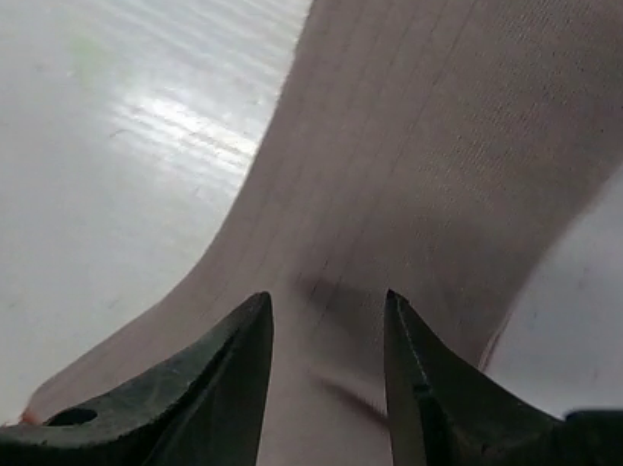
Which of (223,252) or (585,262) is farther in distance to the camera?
(223,252)

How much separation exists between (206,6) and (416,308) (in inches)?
3.69

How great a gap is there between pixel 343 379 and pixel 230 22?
10.3 centimetres

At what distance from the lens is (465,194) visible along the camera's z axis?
0.149 metres

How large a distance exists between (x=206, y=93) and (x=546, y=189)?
0.088 metres

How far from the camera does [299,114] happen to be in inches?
5.91

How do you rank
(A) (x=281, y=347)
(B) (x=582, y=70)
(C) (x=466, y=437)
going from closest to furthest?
(C) (x=466, y=437) < (B) (x=582, y=70) < (A) (x=281, y=347)

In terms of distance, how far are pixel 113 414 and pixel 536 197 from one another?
110 mm

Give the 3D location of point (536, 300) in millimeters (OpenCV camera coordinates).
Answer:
(60, 18, 155)

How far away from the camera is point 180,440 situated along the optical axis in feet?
0.250

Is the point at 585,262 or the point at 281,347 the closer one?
the point at 585,262

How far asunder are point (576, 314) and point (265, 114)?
3.79 inches

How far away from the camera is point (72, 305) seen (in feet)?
0.611

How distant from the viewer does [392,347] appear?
0.418 feet

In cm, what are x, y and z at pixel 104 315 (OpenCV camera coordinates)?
(-6.3, 2.5, 18.5)

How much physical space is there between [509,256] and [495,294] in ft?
0.037

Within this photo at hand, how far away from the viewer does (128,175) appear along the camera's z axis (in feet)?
0.545

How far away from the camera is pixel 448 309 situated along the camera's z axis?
0.525ft

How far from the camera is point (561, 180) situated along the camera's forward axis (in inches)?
5.60

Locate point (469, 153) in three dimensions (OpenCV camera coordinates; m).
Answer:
(0.039, -0.020, 0.145)

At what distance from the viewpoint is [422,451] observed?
72mm

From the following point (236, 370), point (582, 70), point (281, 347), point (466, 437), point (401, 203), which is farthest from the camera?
point (281, 347)

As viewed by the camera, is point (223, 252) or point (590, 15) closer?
point (590, 15)
